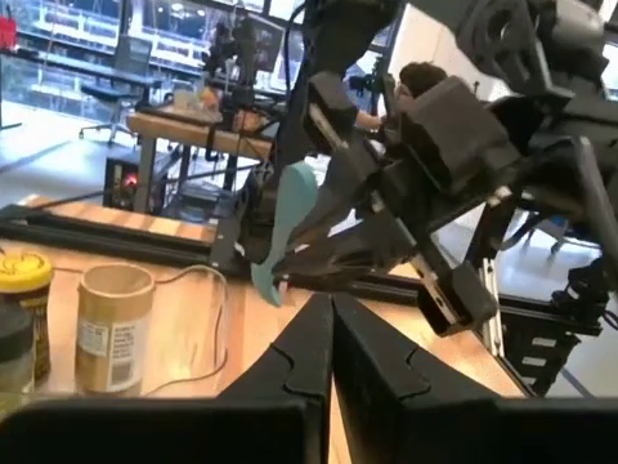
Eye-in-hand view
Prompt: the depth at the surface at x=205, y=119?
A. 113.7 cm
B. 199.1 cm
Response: B

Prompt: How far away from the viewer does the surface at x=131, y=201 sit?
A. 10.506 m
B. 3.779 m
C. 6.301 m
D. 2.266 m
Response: D

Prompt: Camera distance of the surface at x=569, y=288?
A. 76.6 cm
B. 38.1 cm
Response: A

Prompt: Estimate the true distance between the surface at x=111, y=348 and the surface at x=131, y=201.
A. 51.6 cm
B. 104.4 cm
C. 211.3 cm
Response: C

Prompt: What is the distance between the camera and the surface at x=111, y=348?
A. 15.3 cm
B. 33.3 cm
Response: B

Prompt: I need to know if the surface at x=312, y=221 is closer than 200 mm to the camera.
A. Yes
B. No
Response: B

